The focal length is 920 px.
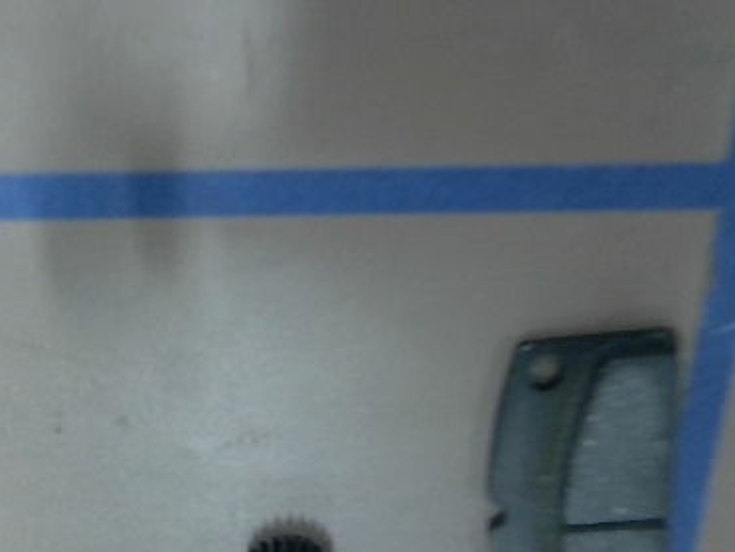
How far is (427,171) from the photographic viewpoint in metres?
0.189

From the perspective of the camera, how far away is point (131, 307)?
0.197 metres

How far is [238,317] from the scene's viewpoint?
199 millimetres

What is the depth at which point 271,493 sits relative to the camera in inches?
8.62

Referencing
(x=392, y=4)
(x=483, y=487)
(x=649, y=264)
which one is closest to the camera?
(x=392, y=4)

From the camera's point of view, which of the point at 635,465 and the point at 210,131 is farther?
the point at 635,465

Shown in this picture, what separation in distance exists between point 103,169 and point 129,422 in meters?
0.061

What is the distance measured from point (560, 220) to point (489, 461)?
2.36 inches

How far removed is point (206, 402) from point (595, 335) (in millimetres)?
88

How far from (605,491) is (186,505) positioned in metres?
0.097

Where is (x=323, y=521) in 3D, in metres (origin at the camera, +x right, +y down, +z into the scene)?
(-0.011, 0.060, 0.223)

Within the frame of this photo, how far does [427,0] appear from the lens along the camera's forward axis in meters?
0.175

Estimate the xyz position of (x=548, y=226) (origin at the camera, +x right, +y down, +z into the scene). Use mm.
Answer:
(37, -10, 195)

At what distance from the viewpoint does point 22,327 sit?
0.646ft

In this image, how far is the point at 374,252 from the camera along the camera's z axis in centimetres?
19.5

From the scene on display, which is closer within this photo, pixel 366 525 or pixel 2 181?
pixel 2 181

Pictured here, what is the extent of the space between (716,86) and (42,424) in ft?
0.530

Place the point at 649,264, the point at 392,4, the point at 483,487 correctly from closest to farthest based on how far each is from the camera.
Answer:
the point at 392,4 → the point at 649,264 → the point at 483,487

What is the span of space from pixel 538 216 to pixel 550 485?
0.064 meters

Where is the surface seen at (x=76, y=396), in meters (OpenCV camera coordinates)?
(-0.067, 0.028, 0.205)

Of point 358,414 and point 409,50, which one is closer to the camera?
point 409,50

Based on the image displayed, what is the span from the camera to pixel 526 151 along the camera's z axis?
0.618 ft

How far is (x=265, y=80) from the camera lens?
17.9 cm
